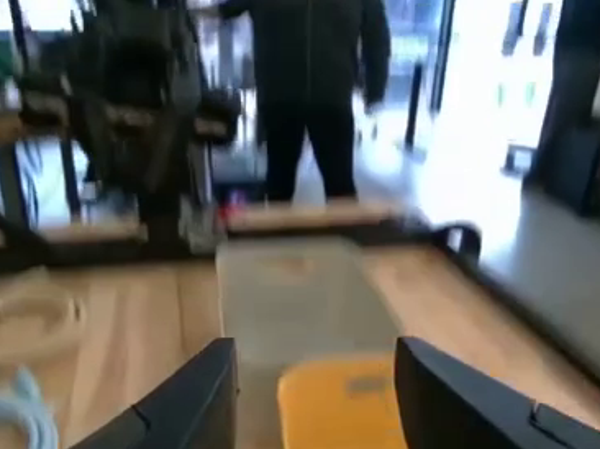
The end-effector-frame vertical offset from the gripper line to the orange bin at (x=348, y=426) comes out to eighteen centimetres down.
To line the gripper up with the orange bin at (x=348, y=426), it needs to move four centimetres to the right.
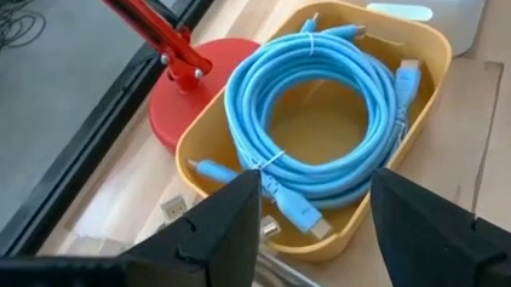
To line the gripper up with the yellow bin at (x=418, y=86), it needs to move ten centimetres to the right.
